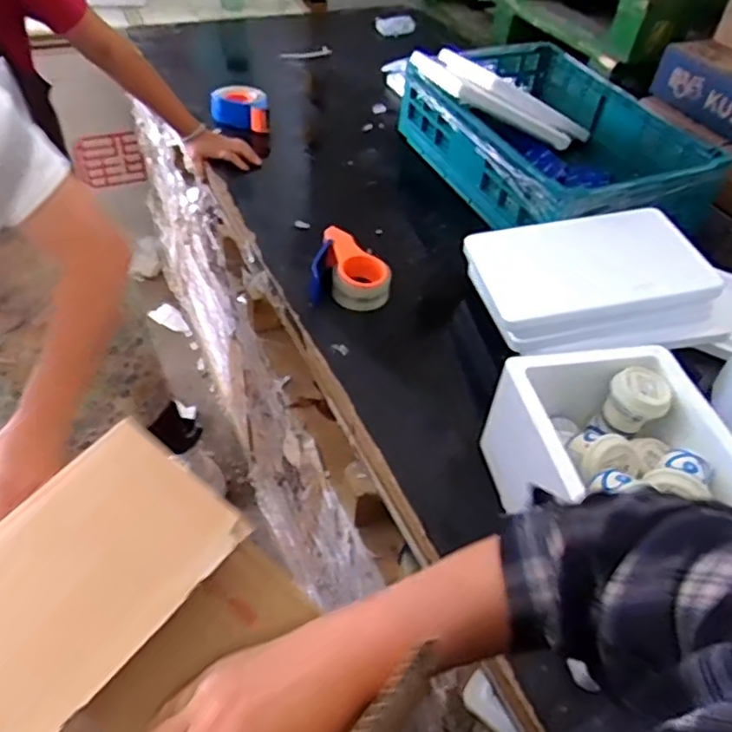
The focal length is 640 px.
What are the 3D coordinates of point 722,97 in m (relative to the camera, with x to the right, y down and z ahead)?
(0.817, -0.616, 1.469)

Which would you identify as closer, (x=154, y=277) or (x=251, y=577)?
(x=251, y=577)

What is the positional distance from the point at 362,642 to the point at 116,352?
0.955m

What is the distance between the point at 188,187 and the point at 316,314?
2.186 ft

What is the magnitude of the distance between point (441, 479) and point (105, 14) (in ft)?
5.431

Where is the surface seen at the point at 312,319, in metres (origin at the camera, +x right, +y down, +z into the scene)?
(-0.083, -0.073, 1.001)

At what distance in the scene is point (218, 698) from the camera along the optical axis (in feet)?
1.284

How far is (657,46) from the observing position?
161.4cm

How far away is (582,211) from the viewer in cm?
108.1

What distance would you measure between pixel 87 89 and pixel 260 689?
1964 mm

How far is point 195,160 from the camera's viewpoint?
1350 millimetres

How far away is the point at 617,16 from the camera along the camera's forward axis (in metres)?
1.607

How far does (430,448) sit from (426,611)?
460mm

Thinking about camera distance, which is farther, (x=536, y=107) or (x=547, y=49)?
(x=547, y=49)

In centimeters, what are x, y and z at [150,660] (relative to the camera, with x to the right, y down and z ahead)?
(-15.0, 20.5, 44.5)

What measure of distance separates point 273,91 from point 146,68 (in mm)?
788

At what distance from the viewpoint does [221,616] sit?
0.463 m

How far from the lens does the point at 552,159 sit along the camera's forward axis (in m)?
1.320

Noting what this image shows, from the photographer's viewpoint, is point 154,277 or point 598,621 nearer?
point 598,621

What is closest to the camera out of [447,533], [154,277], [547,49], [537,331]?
[447,533]

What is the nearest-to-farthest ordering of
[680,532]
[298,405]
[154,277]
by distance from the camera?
[680,532], [298,405], [154,277]

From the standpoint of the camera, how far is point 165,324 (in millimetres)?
2077

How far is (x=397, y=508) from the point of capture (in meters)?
0.828
